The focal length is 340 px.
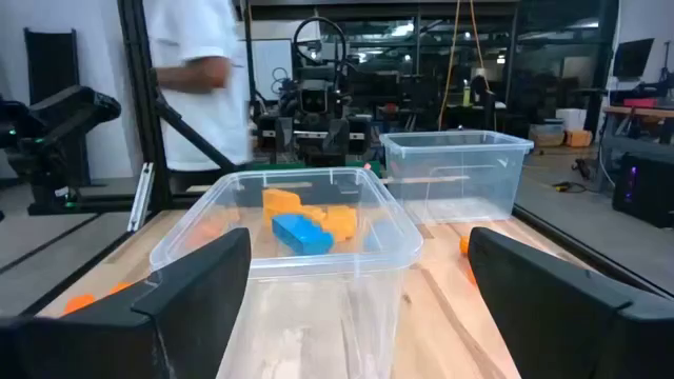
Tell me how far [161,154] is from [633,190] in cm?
358.2

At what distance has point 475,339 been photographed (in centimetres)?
35.1

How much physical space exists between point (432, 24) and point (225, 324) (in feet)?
16.39

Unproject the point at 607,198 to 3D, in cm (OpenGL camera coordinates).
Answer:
(260.5, -11.1, -325.0)

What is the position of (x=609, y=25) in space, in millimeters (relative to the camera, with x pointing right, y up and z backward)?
(3455, 2034, -4277)

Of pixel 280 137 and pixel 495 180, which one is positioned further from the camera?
pixel 495 180

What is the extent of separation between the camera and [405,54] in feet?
14.78

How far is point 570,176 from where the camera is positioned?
12.884 feet

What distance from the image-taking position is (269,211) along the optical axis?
0.43 m

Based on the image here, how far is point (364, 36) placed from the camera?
4.51 m

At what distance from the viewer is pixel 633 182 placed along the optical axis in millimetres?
2855

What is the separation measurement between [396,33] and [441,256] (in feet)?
14.84

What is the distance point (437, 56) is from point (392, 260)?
15.775ft

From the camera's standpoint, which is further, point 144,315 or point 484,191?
point 484,191

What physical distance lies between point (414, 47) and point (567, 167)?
2.49 metres

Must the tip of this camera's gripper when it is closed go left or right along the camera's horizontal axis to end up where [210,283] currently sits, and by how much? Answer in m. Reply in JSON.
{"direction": "left", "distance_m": 0.039}

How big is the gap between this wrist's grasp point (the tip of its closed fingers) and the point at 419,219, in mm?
550

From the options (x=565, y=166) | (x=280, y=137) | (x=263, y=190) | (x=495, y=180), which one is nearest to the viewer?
(x=263, y=190)

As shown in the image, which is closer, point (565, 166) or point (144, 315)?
point (144, 315)

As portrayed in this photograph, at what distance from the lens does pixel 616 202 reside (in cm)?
299.0

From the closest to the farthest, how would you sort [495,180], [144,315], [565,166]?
[144,315] → [495,180] → [565,166]

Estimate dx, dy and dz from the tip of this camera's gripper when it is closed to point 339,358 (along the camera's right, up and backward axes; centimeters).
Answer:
(-0.7, -12.8, -18.2)

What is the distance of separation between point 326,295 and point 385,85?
4340mm

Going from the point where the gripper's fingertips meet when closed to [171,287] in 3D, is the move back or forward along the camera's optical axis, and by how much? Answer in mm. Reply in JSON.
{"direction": "back", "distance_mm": 43}

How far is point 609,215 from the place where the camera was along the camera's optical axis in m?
2.85

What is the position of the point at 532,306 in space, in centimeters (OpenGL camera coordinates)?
(4.6, -2.8, -7.9)

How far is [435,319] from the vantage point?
1.256 ft
